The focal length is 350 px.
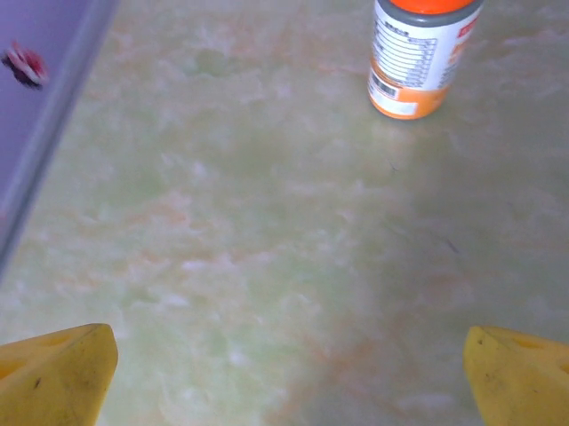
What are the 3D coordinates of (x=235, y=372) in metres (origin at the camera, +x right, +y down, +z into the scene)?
(-0.029, 0.095, 0.207)

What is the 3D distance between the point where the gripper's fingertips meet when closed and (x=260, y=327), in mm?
126

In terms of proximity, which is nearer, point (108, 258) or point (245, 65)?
point (108, 258)

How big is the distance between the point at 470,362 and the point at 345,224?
0.138 m

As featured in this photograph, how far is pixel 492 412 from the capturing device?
8.3cm

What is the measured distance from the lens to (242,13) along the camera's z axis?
30.3cm

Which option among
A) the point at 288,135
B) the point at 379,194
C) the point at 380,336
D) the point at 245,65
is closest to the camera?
the point at 380,336

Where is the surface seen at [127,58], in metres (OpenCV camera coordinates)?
(-0.141, -0.139, 0.311)

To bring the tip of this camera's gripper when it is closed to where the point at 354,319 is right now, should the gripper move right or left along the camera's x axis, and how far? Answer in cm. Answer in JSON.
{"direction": "right", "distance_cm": 4.0}

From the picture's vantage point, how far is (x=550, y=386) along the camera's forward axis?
0.214 feet

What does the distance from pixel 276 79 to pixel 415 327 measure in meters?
0.204

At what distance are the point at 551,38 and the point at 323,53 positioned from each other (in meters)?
0.160

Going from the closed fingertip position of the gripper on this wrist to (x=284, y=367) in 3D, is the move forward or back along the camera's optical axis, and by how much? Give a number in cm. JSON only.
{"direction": "forward", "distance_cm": 10.8}

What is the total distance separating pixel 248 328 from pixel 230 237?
6.1 cm

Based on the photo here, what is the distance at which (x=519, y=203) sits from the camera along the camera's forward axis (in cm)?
21.1

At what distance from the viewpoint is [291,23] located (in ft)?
0.952

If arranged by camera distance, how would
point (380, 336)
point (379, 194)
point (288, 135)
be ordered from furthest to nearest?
point (288, 135) → point (379, 194) → point (380, 336)

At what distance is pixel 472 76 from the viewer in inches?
9.61

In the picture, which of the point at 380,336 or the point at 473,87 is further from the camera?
the point at 473,87

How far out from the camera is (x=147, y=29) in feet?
1.045

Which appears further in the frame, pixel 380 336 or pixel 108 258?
pixel 108 258

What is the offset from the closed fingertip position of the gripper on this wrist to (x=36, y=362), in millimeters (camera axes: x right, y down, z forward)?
(-52, 1, -25)

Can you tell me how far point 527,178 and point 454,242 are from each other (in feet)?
0.204

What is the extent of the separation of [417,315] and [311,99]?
166 mm

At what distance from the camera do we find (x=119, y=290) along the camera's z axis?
0.779ft

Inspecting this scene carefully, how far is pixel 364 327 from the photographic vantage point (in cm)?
20.3

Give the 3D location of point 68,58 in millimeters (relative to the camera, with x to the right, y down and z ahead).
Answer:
(-232, -166, 370)
